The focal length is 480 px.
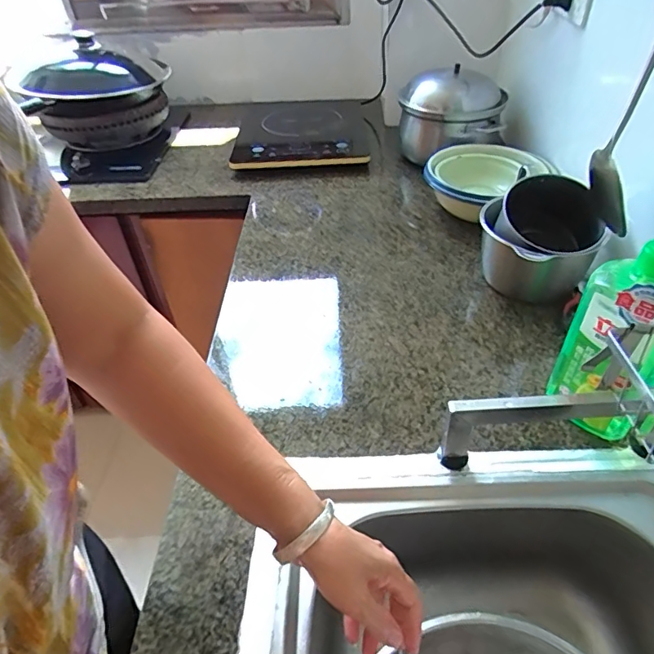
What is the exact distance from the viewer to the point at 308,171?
1.08 metres

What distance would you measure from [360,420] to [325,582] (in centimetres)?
22.6

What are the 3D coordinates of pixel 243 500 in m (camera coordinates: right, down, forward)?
(-0.065, 0.136, 0.382)

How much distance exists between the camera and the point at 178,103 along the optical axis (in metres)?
1.49

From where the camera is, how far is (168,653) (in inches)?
16.21

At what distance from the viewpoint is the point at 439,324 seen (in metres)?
0.68

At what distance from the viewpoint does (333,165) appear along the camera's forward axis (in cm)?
108.8

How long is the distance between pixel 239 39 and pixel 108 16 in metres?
0.36

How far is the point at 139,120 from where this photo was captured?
1203mm

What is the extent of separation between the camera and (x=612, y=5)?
67.9 centimetres

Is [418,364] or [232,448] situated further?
[418,364]

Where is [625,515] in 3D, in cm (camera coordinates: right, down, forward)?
(30.2, 19.0, 47.9)

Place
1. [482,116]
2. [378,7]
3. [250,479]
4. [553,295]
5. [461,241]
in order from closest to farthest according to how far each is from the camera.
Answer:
[250,479], [553,295], [461,241], [482,116], [378,7]

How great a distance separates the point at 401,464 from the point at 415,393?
0.330 ft

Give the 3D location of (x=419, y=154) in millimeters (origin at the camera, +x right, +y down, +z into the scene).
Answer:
(206, -383, 1042)

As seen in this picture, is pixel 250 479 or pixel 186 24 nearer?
pixel 250 479

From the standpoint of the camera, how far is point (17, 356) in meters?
0.25

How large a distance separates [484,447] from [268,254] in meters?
0.49

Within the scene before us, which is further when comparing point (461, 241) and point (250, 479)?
point (461, 241)

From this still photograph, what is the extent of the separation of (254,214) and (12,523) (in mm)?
789

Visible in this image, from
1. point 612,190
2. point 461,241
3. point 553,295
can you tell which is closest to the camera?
point 612,190

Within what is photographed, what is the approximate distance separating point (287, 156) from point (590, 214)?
73.6cm

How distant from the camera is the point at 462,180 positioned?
94.1cm
